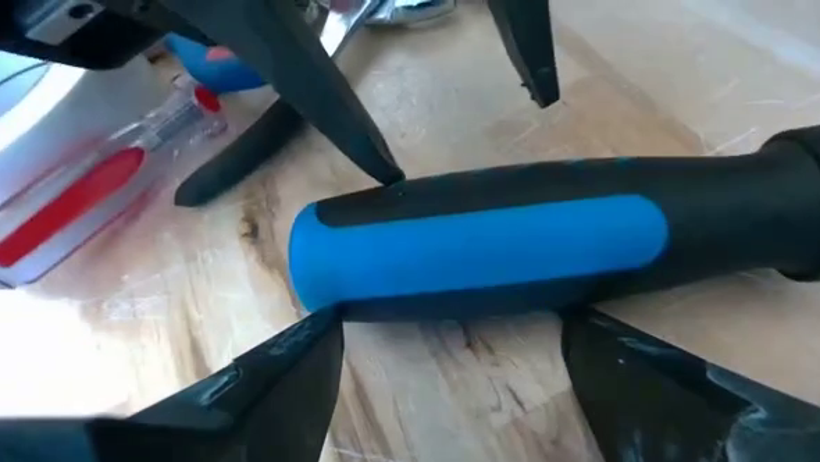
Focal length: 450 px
How far are the pincers' tips from the red screwdriver near (77, 209)? I need it in inches.
5.1
